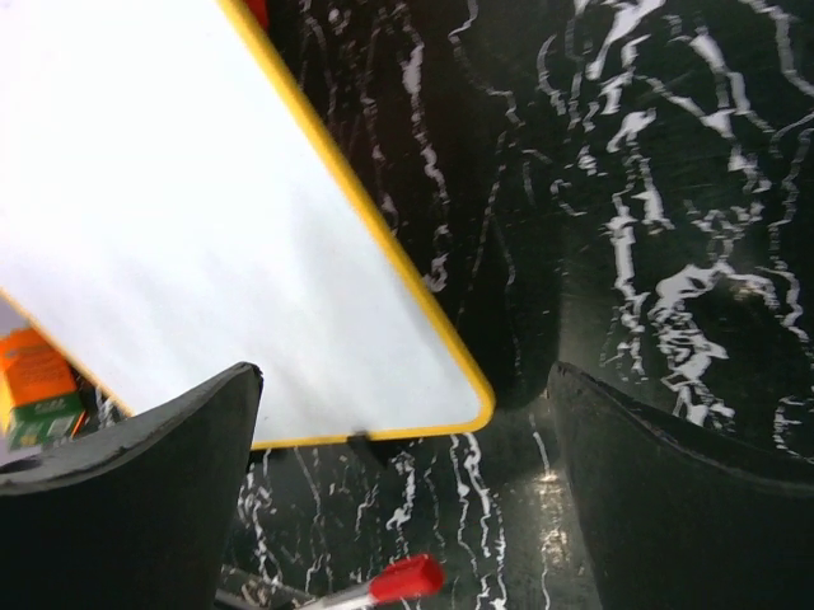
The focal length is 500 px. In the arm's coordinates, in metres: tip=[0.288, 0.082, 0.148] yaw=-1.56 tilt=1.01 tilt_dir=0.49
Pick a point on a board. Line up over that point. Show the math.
Board: at (191, 229)
Spot straight below the gripper: (567, 342)
Gap right in the image ≈ -0.145 m
Gap up in the image ≈ 0.060 m
Image right, in the arm's axes = (cos(yaw), sin(yaw)) = (cos(-1.56), sin(-1.56)) = (0.011, -1.000)
Image up, in the arm's axes = (-sin(yaw), cos(yaw)) = (1.000, 0.011)
Move = gap right * image right + gap up * image up = -0.145 * (0.011, -1.000) + 0.060 * (1.000, 0.011) = (0.058, 0.146) m
Goal = tip + move = (0.288, 0.082) + (0.058, 0.146) = (0.346, 0.228) m
Length of the move = sqrt(0.058^2 + 0.146^2) = 0.157 m
Lined up already (within 0.02 m)? 0.157 >= 0.02, so no
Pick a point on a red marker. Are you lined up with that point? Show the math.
Red marker: at (413, 577)
Spot straight below the gripper: (567, 342)
Gap right in the image ≈ -0.033 m
Gap up in the image ≈ -0.094 m
Image right, in the arm's axes = (cos(yaw), sin(yaw)) = (cos(-1.56), sin(-1.56)) = (0.011, -1.000)
Image up, in the arm's axes = (-sin(yaw), cos(yaw)) = (1.000, 0.011)
Move = gap right * image right + gap up * image up = -0.033 * (0.011, -1.000) + (-0.094) * (1.000, 0.011) = (-0.094, 0.032) m
Goal = tip + move = (0.288, 0.082) + (-0.094, 0.032) = (0.194, 0.114) m
Length of the move = sqrt((-0.094)^2 + 0.032^2) = 0.099 m
Lined up (within 0.02 m)? 0.099 >= 0.02, so no
